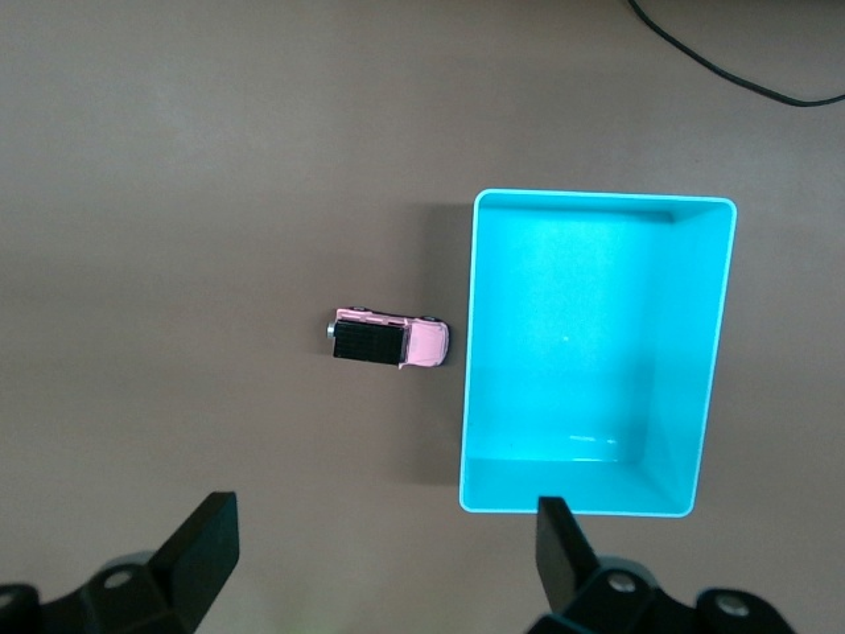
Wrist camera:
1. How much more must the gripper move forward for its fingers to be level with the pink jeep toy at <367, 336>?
I'd say 14.7 in.
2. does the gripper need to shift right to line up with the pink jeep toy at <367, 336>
no
